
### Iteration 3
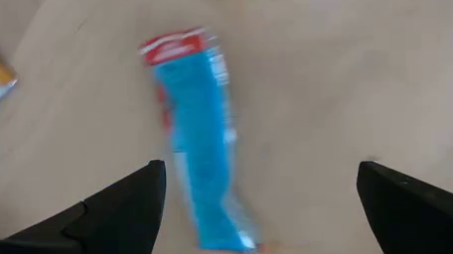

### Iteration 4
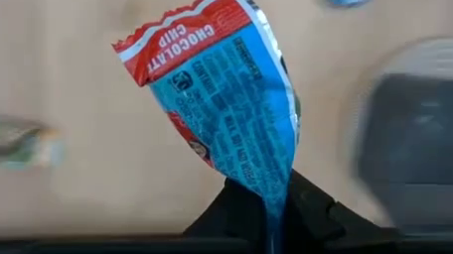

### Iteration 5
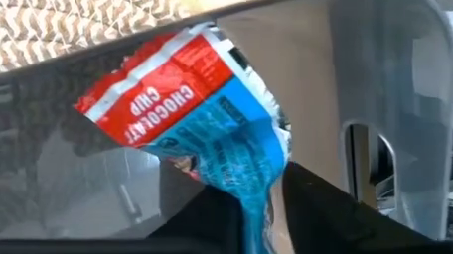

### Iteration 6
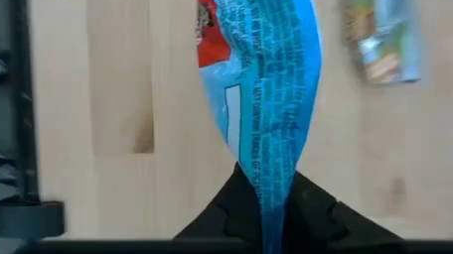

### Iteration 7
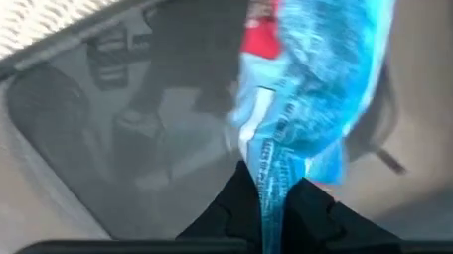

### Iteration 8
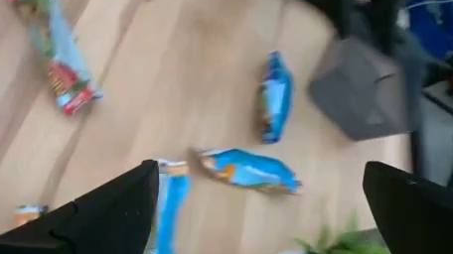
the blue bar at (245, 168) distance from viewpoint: 0.35 m
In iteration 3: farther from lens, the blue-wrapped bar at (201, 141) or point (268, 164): Point (268, 164)
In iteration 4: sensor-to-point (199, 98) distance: 0.08 m
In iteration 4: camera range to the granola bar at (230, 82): 0.08 m
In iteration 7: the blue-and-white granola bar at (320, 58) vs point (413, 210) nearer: The blue-and-white granola bar at (320, 58)
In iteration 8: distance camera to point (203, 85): 0.38 m
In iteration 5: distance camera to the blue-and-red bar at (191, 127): 0.08 m
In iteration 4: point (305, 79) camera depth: 0.32 m
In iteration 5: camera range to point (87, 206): 0.13 m
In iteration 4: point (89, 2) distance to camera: 0.27 m
